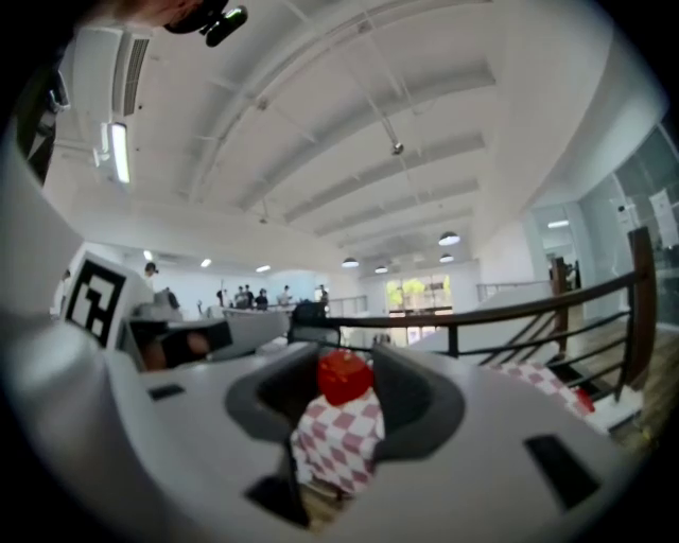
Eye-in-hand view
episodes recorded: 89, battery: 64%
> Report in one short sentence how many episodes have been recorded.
89 episodes have been recorded.
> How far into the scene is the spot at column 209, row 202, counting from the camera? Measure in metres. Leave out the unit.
3.19
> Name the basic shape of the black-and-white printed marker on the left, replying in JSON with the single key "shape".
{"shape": "square"}
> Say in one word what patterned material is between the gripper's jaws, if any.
Cloth
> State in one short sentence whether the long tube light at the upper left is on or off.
The tube light is on.
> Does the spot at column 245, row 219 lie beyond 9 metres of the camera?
no
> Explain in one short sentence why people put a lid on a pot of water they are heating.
A lid traps heat so the water boils faster.
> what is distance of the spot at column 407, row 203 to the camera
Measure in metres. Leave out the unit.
4.22
